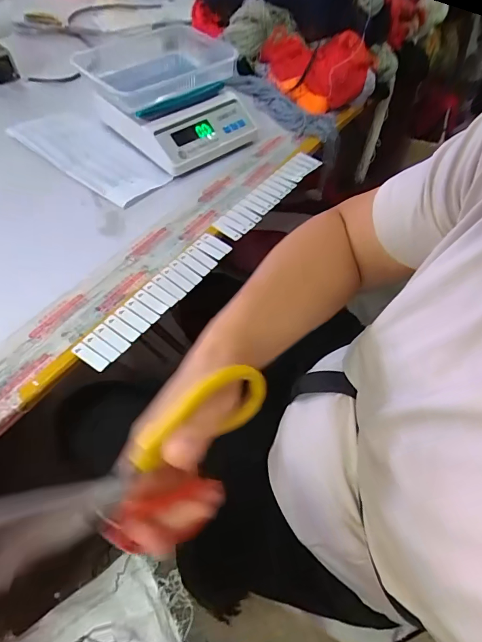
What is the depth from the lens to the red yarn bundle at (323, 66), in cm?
81.0
